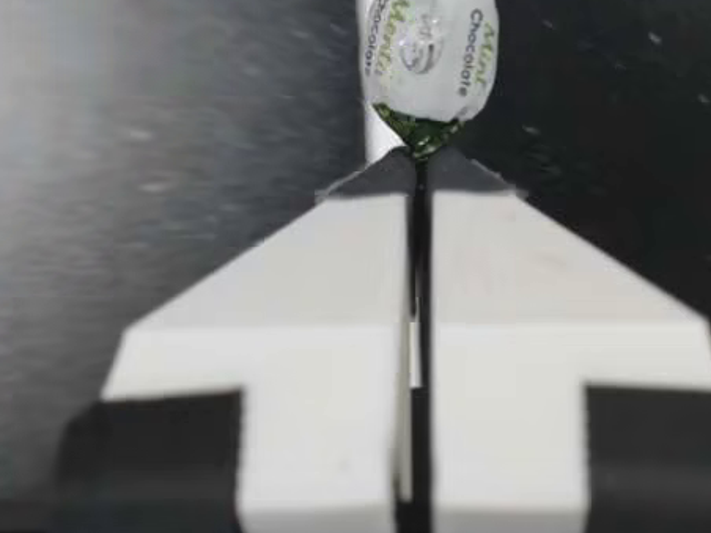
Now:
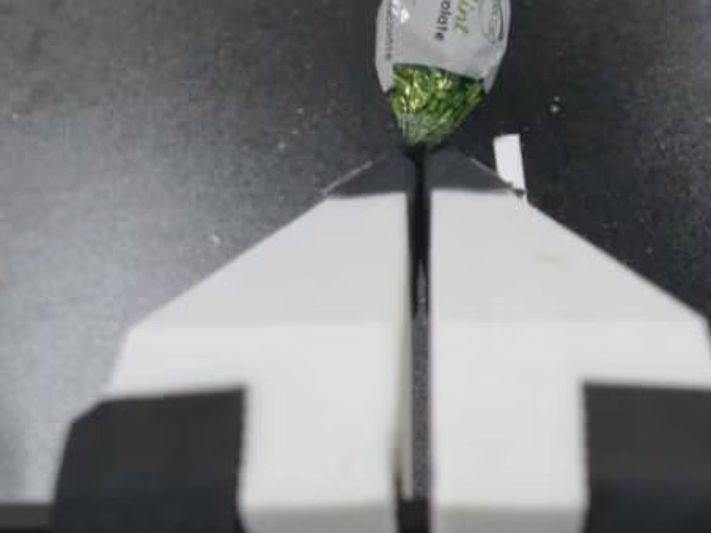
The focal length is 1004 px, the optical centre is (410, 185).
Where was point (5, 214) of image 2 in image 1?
out of view
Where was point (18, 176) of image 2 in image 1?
out of view
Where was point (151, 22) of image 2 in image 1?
out of view
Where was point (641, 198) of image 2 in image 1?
out of view
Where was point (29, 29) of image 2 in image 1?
out of view
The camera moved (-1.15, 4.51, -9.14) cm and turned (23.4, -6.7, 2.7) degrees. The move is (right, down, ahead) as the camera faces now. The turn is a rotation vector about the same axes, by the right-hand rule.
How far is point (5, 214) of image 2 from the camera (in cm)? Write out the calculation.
In image 1: out of view, so can't triangulate
Depth ~ 38.5 cm
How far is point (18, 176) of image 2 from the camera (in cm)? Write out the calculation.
In image 1: out of view, so can't triangulate
Depth ~ 39.1 cm
